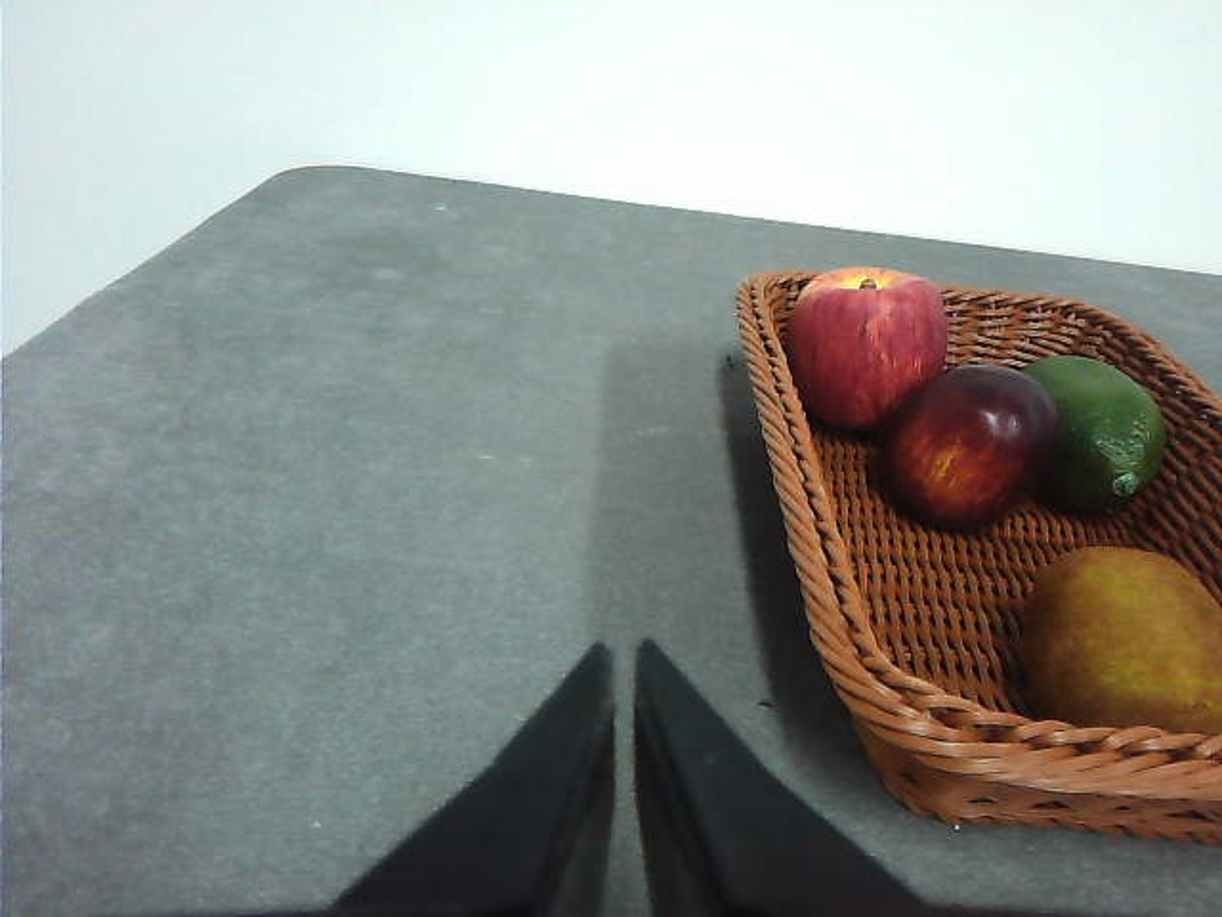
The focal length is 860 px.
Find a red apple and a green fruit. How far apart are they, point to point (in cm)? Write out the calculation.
Red apple: at (867, 325), depth ≈ 36.2 cm
Green fruit: at (1110, 444), depth ≈ 33.7 cm
Difference in the image plane ≈ 10.0 cm
Depth difference = 36.2 - 33.7 = 2.5 cm
Distance = sqrt(difference in the image plane^2 + depth difference^2) = sqrt(10.0^2 + 2.5^2) = 10.3 cm
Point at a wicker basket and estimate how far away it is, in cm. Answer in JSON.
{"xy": [913, 606], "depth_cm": 30.5}
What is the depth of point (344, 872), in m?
0.210
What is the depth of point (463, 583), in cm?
30.1
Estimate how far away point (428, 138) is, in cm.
68.5
